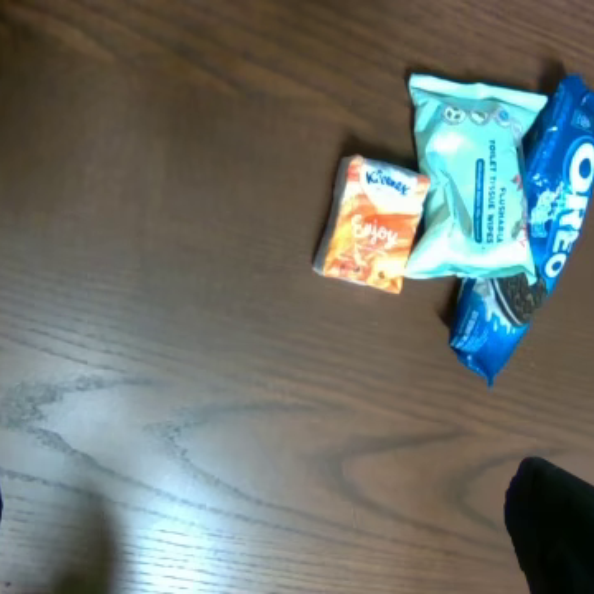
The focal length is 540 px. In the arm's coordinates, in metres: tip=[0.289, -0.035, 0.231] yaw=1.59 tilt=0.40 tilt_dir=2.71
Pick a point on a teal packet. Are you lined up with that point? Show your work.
Teal packet: pixel (474, 117)
Where the gripper would land: (178, 314)
Error right in the image ≈ 0.169 m
Error up in the image ≈ 0.118 m
Image right, in the arm's axes = (cos(yaw), sin(yaw)) = (cos(1.59), sin(1.59)) = (-0.019, 1.000)
Image up, in the arm's axes = (-sin(yaw), cos(yaw)) = (-1.000, -0.019)
Move = error right × image right + error up × image up = 0.169 × (-0.019, 1.000) + 0.118 × (-1.000, -0.019) = (-0.121, 0.167) m
Target = tip + move = (0.289, -0.035) + (-0.121, 0.167) = (0.168, 0.132) m
Distance to move = √((-0.121)² + 0.167²) = 0.206 m
Lined up (within 0.02 m)? 0.206 ≥ 0.02, so no
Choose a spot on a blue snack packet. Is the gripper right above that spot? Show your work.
Blue snack packet: pixel (500, 302)
Where the gripper would land: (178, 314)
Error right in the image ≈ 0.197 m
Error up in the image ≈ 0.008 m
Image right, in the arm's axes = (cos(yaw), sin(yaw)) = (cos(1.59), sin(1.59)) = (-0.019, 1.000)
Image up, in the arm's axes = (-sin(yaw), cos(yaw)) = (-1.000, -0.019)
Move = error right × image right + error up × image up = 0.197 × (-0.019, 1.000) + 0.008 × (-1.000, -0.019) = (-0.012, 0.197) m
Target = tip + move = (0.289, -0.035) + (-0.012, 0.197) = (0.277, 0.162) m
Distance to move = √((-0.012)² + 0.197²) = 0.197 m
Lined up (within 0.02 m)? 0.197 ≥ 0.02, so no
